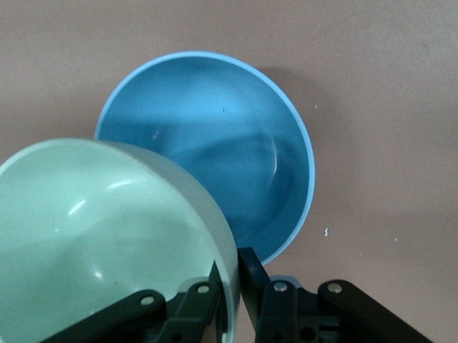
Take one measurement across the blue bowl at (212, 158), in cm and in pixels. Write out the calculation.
Physical size ≈ 12.3 cm
Edges: (134, 71), (310, 206)
Size in pixels = √((310 - 134)² + (206 - 71)²) = 222 px
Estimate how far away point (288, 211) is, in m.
0.206
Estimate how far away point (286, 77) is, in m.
0.213
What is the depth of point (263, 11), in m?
0.208
